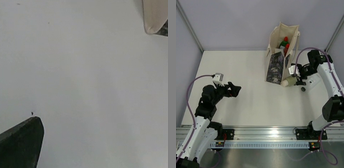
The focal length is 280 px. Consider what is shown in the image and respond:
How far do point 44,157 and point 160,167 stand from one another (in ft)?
0.476

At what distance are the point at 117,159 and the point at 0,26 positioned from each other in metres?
0.220

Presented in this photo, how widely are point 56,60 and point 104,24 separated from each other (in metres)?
0.097

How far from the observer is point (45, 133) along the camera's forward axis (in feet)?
1.081

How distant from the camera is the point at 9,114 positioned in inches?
12.96

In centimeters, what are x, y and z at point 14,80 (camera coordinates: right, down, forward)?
(-8.1, -0.4, 34.7)

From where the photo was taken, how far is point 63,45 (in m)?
0.383

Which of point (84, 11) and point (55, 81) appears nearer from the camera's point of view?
point (55, 81)

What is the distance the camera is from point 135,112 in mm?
368

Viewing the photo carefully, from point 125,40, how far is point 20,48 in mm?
148

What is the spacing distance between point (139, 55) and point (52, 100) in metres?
0.147

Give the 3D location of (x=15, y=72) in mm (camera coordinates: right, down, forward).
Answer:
(-80, -13, 351)

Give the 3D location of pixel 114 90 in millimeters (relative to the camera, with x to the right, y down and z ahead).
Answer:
(41, 8, 375)

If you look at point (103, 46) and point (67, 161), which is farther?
point (103, 46)

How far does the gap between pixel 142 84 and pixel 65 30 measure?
0.130 metres

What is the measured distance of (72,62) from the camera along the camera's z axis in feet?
1.234

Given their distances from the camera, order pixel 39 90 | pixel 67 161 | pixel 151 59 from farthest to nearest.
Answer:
pixel 151 59 → pixel 39 90 → pixel 67 161

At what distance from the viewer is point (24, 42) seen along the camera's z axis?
371 millimetres

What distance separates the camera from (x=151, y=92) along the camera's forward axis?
0.388m

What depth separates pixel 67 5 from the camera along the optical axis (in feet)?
1.352

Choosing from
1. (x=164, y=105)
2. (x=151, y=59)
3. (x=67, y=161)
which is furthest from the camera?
(x=151, y=59)

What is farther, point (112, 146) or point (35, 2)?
point (35, 2)

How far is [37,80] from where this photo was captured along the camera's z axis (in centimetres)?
35.4
